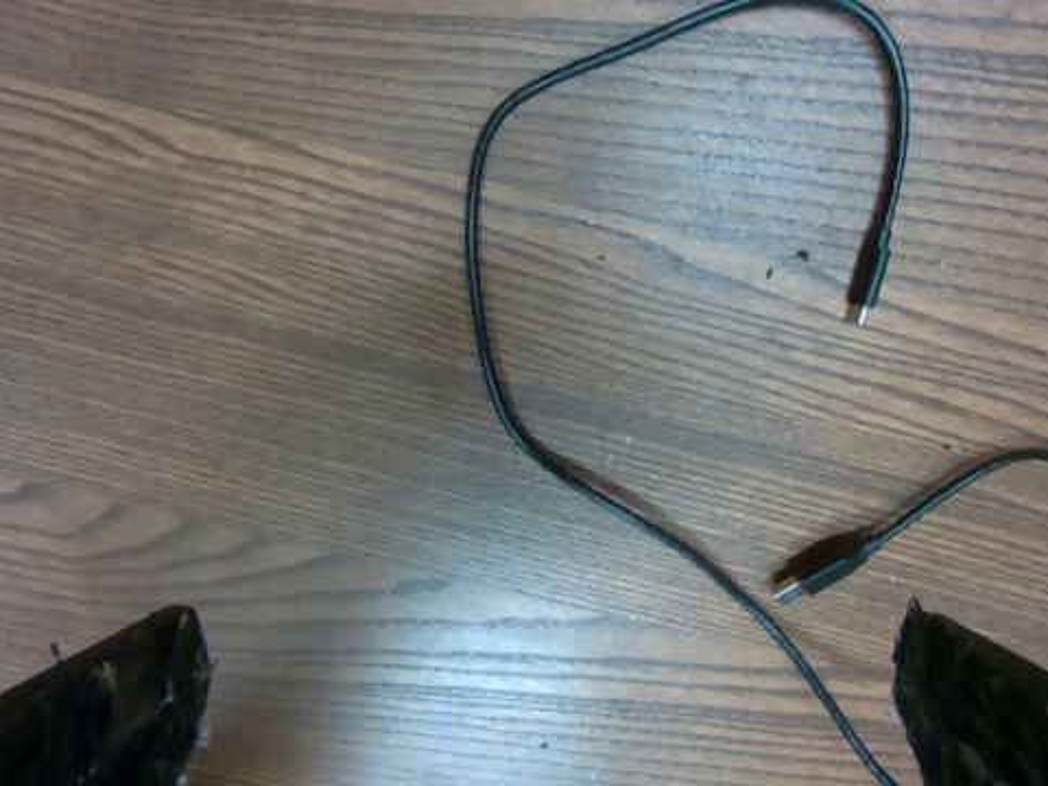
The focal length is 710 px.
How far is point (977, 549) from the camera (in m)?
0.298
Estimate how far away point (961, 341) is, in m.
0.278
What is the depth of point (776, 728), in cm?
32.0
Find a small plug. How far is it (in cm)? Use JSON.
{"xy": [826, 564], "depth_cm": 29.7}
